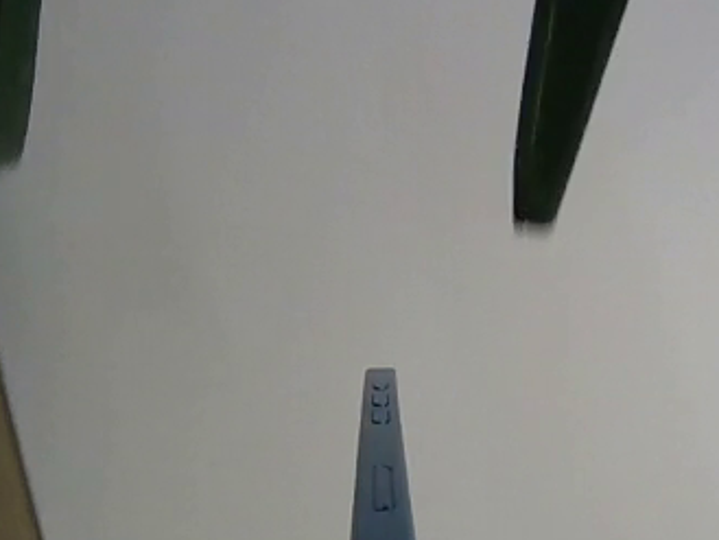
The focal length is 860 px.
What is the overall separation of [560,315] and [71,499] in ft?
1.077

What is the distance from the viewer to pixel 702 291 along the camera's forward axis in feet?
1.660

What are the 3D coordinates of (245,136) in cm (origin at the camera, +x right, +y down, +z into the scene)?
(-7.2, -8.3, 55.4)

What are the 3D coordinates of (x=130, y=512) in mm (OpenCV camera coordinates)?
(-145, 153, 528)

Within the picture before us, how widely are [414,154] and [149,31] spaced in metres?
0.191

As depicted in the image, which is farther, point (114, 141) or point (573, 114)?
point (114, 141)

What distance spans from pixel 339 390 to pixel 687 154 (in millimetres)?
255

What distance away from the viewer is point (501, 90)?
1.768 feet

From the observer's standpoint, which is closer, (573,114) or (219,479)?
(573,114)

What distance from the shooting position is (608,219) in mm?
519

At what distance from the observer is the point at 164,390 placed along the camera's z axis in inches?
21.13

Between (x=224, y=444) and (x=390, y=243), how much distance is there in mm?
163

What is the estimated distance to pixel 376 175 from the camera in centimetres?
54.0

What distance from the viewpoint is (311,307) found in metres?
0.533

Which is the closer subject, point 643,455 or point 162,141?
point 643,455

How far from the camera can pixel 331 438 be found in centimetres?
52.0

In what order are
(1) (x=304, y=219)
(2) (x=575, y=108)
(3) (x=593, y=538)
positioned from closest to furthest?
(2) (x=575, y=108)
(3) (x=593, y=538)
(1) (x=304, y=219)

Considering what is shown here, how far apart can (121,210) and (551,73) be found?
0.489 metres

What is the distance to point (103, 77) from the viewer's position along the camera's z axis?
57.1cm

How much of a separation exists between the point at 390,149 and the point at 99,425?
0.830 ft

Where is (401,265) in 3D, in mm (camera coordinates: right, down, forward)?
(26, -2, 530)

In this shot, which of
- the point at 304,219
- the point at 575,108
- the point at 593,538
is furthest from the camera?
the point at 304,219

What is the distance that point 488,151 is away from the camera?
53.4 centimetres
